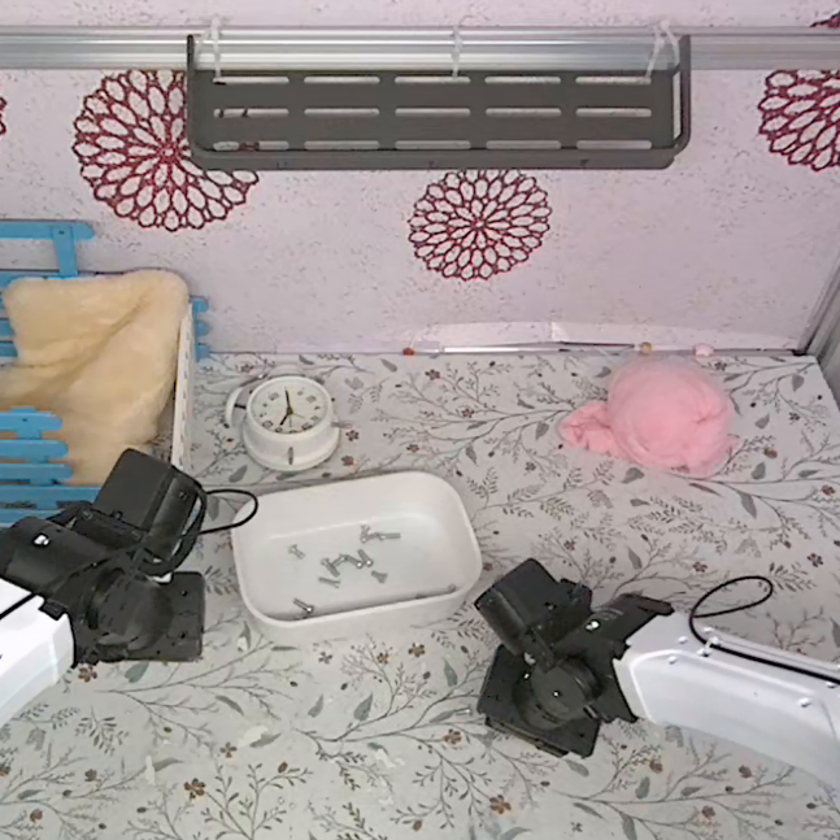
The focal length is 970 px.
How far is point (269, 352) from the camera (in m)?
1.264
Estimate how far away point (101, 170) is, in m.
1.078
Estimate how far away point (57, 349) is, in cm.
116.4
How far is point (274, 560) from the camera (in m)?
1.041
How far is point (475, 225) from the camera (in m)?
1.158
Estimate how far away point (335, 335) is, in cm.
126.8
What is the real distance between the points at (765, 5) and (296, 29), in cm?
45.7
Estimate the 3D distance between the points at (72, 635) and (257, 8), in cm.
66.9
